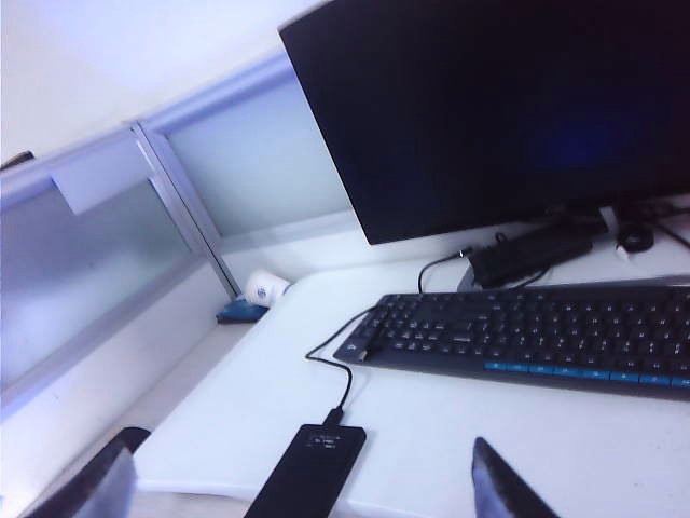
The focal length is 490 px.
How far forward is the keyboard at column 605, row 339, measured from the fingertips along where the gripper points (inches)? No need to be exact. 12 in more.
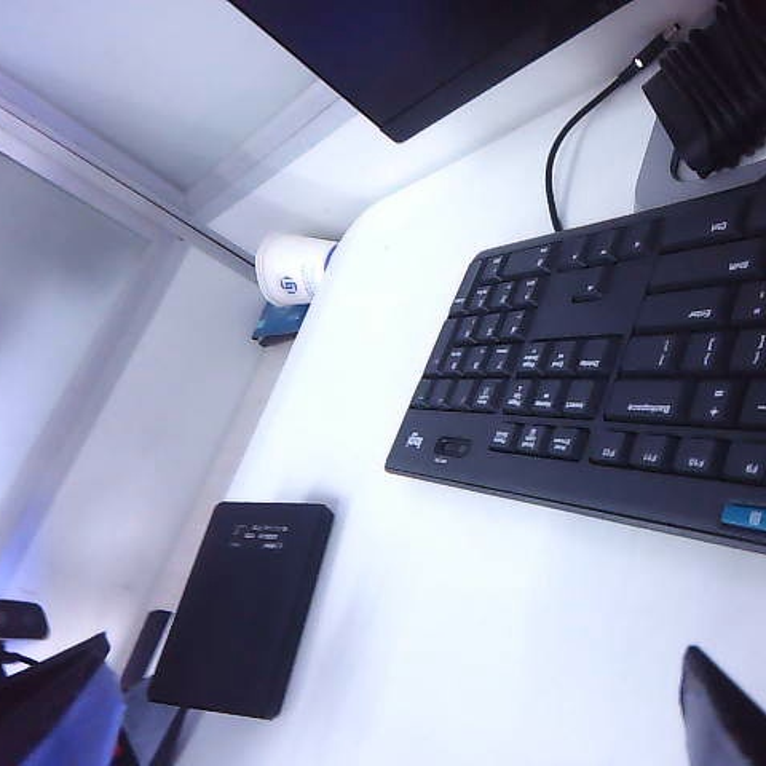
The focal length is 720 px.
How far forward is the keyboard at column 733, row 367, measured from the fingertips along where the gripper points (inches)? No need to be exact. 6 in more.
